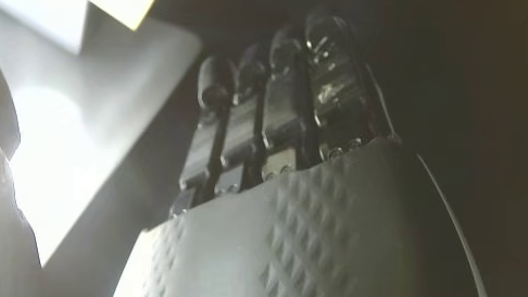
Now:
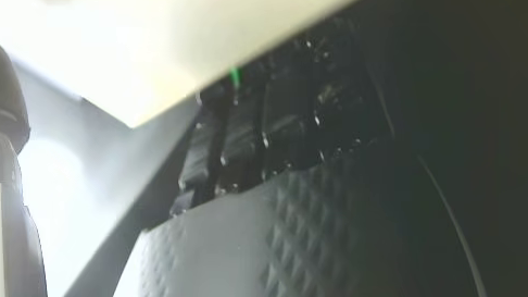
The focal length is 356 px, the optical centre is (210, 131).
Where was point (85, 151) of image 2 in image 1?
[84, 101]
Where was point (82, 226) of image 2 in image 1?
[83, 170]
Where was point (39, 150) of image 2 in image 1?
[41, 99]
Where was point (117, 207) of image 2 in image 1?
[116, 152]
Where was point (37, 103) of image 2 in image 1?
[37, 56]
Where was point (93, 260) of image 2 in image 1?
[95, 201]
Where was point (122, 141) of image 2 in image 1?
[118, 92]
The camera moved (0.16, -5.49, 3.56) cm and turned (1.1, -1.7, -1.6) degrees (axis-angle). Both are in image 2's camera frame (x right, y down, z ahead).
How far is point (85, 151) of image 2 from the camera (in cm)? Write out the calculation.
Same point in image 1: (84, 101)
Lens distortion: small
Corrected for the turn = (84, 101) rotated by (-1.1, 1.7, 1.6) degrees = (97, 105)
Parallax in y = 105 - 151 = -46 px
Pixels from centre = 105 - 131 = -26 px
Depth = (focal length · move down - pixels from centre · move ahead) / parallax = (356 · (-5.49) - (-26) · 3.56) / (-46) = (-1954.44 - (-92.56)) / (-46) = -1861.88 / (-46) = 40.5 cm
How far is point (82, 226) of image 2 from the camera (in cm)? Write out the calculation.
Same point in image 1: (83, 170)
Lens distortion: small
Corrected for the turn = (83, 170) rotated by (-1.1, 1.7, 1.6) degrees = (93, 173)
Parallax in y = 173 - 226 = -53 px
Pixels from centre = 173 - 131 = 42 px
Depth = (focal length · move down - pixels from centre · move ahead) / parallax = (356 · (-5.49) - 42 · 3.56) / (-53) = (-1954.44 - 149.52) / (-53) = -2103.96 / (-53) = 39.7 cm
